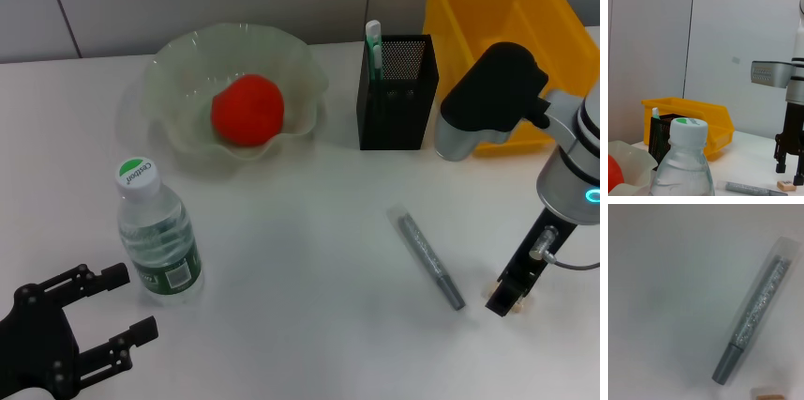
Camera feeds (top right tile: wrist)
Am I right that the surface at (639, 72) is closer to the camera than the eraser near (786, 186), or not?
no
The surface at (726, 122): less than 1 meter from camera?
yes
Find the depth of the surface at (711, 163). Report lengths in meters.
Somewhere near 0.581 meters.
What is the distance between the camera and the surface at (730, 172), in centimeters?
Depth: 54.7 centimeters.
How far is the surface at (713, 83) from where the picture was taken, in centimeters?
Somewhere near 95.0 centimeters.
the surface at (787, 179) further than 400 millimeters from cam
yes
